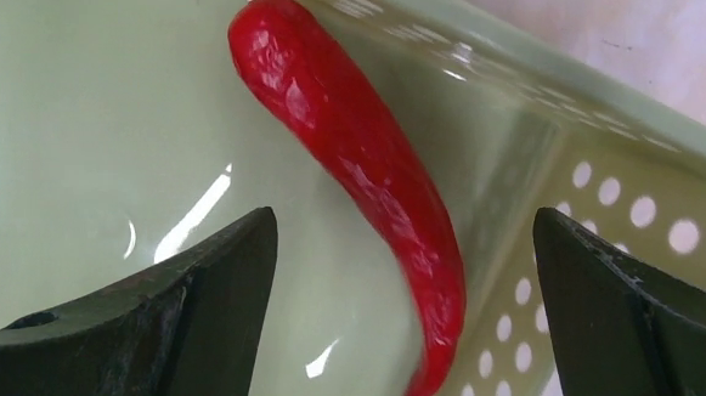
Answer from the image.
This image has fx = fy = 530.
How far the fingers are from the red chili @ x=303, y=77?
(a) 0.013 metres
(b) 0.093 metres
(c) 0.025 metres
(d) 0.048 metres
(d) 0.048 metres
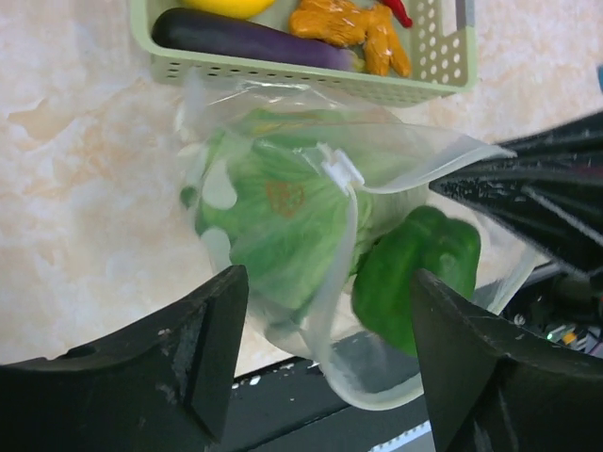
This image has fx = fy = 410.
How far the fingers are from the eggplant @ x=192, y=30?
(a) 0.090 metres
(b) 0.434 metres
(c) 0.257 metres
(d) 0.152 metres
(c) 0.257 metres
